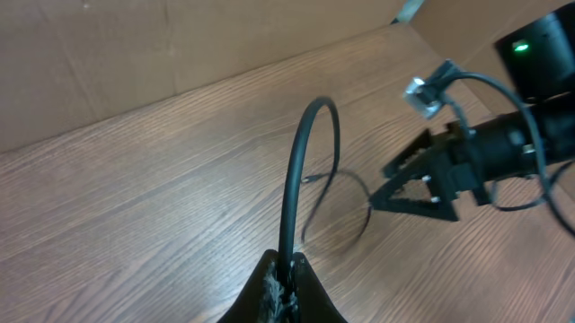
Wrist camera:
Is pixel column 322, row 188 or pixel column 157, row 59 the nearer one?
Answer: pixel column 157, row 59
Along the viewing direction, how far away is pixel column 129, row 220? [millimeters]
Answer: roughly 466 millimetres
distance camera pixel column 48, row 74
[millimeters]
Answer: roughly 401 millimetres
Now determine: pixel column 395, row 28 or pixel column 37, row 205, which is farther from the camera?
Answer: pixel column 395, row 28
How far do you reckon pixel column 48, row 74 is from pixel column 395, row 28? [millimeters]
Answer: roughly 866 millimetres
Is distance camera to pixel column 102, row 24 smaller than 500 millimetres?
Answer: yes
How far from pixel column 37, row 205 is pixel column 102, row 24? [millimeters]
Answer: roughly 290 millimetres
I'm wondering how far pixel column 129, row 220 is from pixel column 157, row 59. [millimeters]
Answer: roughly 269 millimetres
